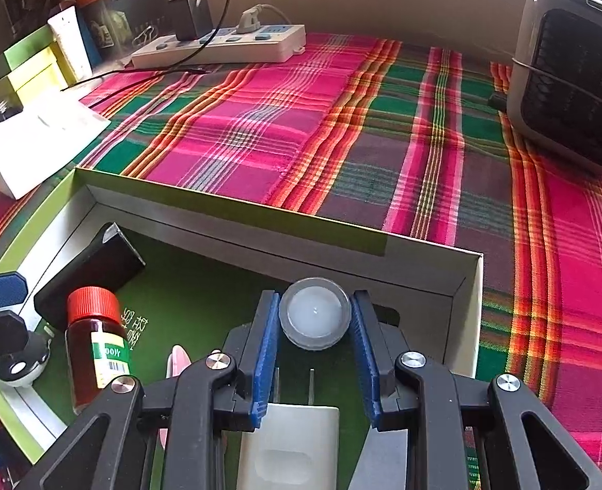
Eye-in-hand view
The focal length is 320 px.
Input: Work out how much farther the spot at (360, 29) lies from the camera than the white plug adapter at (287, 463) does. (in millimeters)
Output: Around 296 millimeters
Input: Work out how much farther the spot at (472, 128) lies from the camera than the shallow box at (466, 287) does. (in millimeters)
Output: Around 100 millimeters
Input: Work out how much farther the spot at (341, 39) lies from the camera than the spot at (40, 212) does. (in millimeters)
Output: Around 194 millimeters
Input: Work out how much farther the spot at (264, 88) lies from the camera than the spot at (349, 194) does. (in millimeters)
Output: Around 91 millimeters
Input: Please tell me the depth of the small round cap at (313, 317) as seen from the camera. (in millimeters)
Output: Around 117 millimeters
